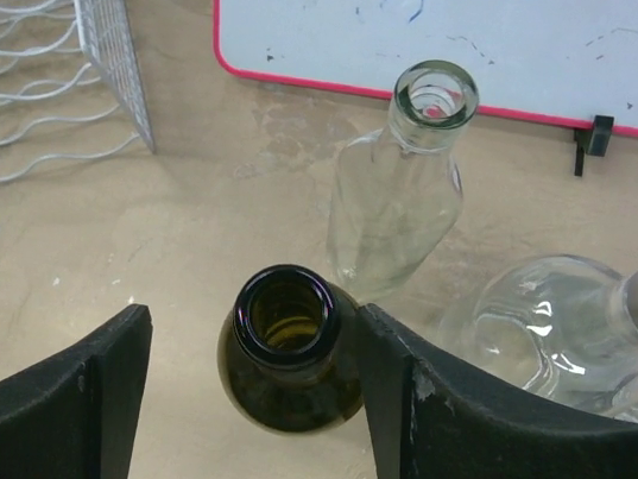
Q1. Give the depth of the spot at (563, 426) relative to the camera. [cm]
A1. about 6.7 cm

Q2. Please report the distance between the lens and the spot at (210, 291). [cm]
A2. about 42.7 cm

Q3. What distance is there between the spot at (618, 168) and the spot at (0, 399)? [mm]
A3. about 501 mm

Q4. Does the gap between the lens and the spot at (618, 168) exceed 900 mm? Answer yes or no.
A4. no

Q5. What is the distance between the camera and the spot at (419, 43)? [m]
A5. about 0.432 m

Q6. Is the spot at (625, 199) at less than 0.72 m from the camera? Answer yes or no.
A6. yes

